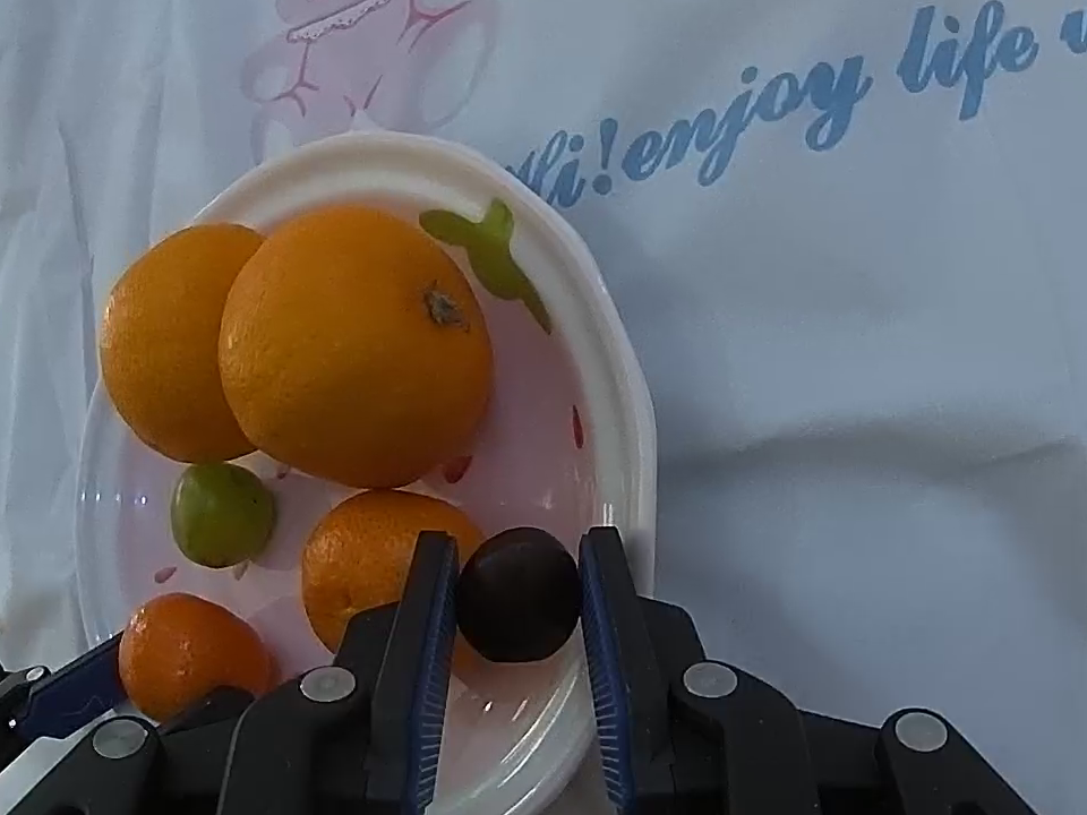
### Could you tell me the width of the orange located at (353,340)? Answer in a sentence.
For the orange located at (353,340), the width is 60 millimeters.

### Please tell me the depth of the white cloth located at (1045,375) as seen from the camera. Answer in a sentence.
The range from the camera to the white cloth located at (1045,375) is 95 millimeters.

